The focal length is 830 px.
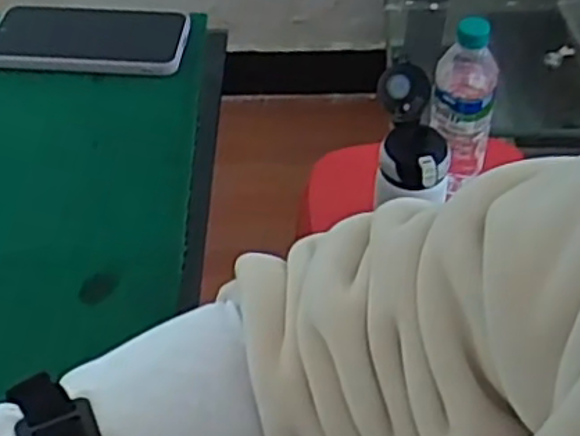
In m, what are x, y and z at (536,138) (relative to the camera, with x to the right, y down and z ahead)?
(0.323, -0.105, 1.086)

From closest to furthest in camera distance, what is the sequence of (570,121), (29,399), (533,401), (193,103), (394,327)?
(533,401) → (394,327) → (29,399) → (193,103) → (570,121)

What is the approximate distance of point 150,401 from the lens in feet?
1.321

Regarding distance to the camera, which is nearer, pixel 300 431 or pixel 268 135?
pixel 300 431

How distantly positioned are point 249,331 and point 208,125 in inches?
8.92

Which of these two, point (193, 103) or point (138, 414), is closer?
point (138, 414)

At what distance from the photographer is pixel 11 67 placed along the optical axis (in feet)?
2.139

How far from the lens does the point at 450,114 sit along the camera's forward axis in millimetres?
877

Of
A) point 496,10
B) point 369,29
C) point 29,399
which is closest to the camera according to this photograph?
point 29,399

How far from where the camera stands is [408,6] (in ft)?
4.109

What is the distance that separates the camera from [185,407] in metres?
0.406

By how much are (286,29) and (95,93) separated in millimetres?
1074

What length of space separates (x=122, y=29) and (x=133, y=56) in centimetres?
3.2

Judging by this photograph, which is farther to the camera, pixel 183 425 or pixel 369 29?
pixel 369 29

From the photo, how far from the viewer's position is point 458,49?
2.819 feet

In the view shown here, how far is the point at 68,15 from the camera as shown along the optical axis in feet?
2.208

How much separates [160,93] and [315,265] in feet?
0.919

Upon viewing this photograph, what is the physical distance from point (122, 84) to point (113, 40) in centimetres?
3.6

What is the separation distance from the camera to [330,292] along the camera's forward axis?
0.386 meters

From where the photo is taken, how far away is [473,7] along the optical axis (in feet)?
4.245

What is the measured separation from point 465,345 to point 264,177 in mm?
1274

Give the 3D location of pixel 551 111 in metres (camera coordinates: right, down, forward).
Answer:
(0.350, -0.142, 1.107)

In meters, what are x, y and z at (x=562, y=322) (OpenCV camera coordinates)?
(0.098, 0.038, 0.299)
